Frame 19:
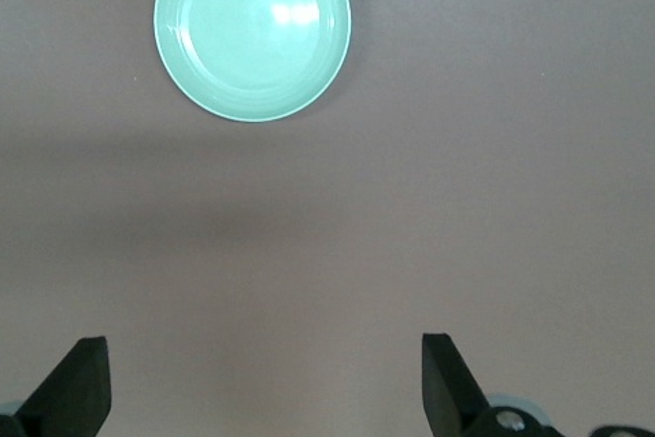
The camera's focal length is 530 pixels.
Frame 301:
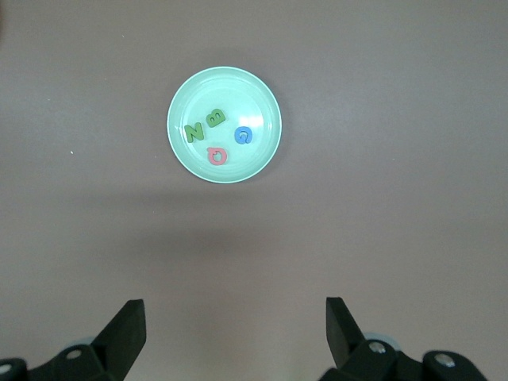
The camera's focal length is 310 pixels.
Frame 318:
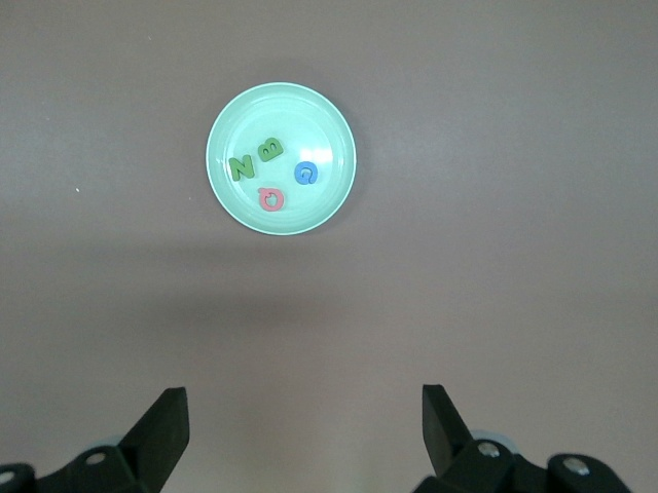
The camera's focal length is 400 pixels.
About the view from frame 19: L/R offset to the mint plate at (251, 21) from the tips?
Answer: left: 0.036 m
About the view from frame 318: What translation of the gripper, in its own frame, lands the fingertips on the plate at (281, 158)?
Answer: left: 0.054 m, then up: 0.137 m, then forward: 0.399 m
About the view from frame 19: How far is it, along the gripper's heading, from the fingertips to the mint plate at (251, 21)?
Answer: 0.408 m
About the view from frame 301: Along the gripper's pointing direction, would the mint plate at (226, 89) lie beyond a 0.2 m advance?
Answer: yes
